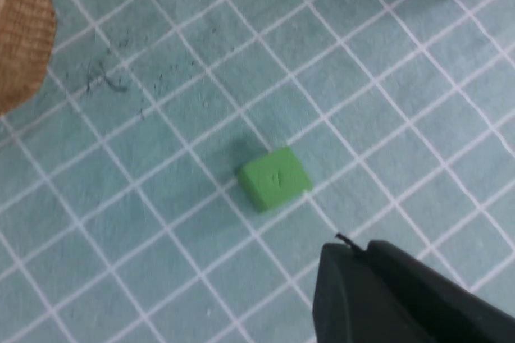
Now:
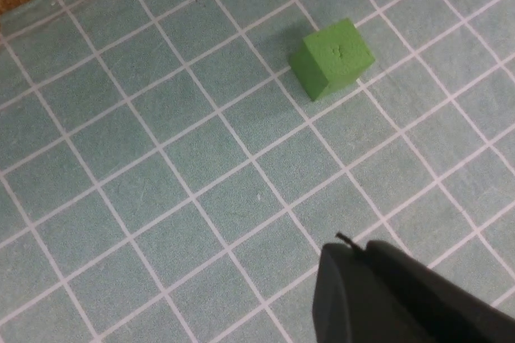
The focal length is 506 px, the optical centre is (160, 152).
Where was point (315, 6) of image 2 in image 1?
[260, 117]
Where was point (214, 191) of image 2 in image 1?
[165, 309]
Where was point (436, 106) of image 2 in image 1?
[379, 213]
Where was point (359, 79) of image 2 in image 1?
[304, 189]
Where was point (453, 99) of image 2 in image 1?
[397, 203]
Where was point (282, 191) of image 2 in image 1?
[231, 306]
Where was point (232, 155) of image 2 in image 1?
[181, 272]
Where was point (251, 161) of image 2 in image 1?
[200, 277]
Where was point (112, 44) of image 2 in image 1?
[62, 165]
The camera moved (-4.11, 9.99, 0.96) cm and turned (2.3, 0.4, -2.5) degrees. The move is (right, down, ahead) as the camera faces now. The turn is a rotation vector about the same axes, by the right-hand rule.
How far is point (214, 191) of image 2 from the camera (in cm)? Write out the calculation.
Match in image 1: (165, 309)
Lens distortion: small
Without the rotation = (165, 309) rotated by (-2.3, -0.4, 2.5) degrees = (154, 332)
Disparity in y = 332 - 191 = 141 px
Pixels from centre = 332 - 152 = 180 px
Depth = (focal length × move down - pixels from centre × move ahead) / disparity = (506 × 9.99 - 180 × 0.96) / 141 = (5054.94 - 172.8) / 141 = 4882.14 / 141 = 34.6 cm
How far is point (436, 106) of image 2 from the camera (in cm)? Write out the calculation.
Match in image 1: (379, 213)
Lens distortion: small
Without the rotation = (379, 213) rotated by (-2.3, -0.4, 2.5) degrees = (373, 243)
Disparity in y = 243 - 106 = 137 px
Pixels from centre = 243 - 152 = 91 px
Depth = (focal length × move down - pixels from centre × move ahead) / disparity = (506 × 9.99 - 91 × 0.96) / 137 = (5054.94 - 87.36) / 137 = 4967.58 / 137 = 36.3 cm
